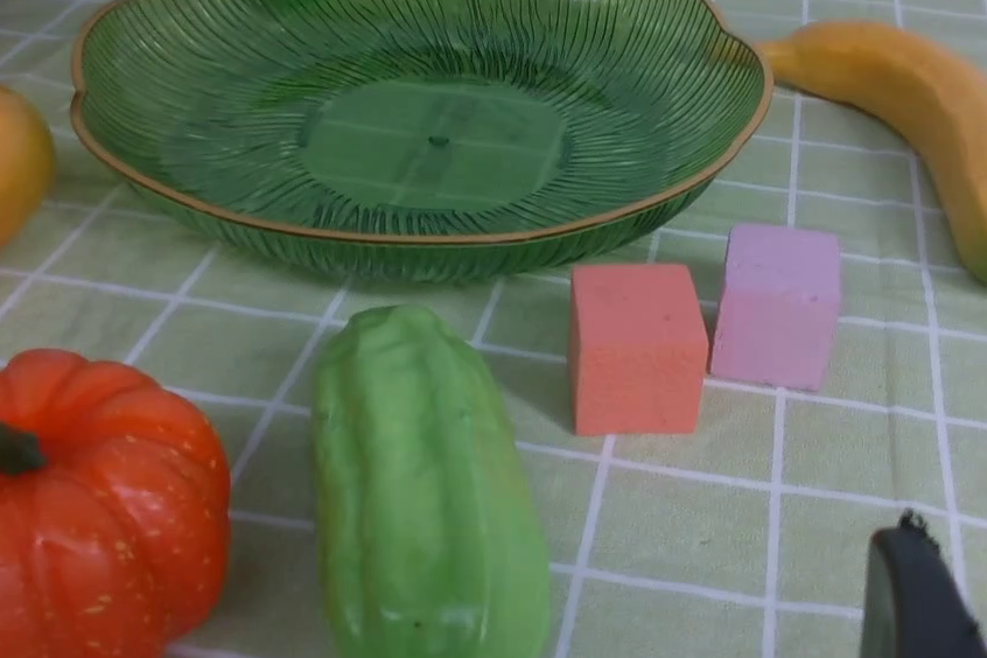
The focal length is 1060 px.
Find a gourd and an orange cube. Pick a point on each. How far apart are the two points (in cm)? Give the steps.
Gourd: at (428, 518), depth ≈ 22.3 cm
Orange cube: at (638, 347), depth ≈ 28.3 cm
Gap across the image ≈ 5.9 cm
Depth gap = 28.3 - 22.3 = 6.0 cm
Total distance = √(gap across the image² + depth gap²) = √(5.9² + 6.0²) = 8.4 cm
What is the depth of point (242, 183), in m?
0.39
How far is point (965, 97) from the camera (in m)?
0.40
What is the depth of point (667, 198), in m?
0.33
